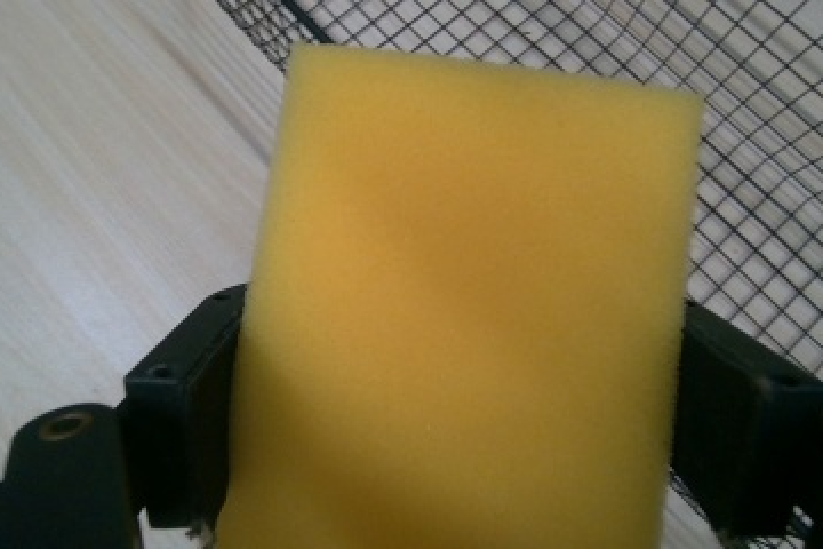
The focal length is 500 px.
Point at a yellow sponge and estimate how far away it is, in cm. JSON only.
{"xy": [472, 309], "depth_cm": 6.8}
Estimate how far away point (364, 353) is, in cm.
6.8
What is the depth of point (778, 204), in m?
0.229
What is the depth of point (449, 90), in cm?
7.0
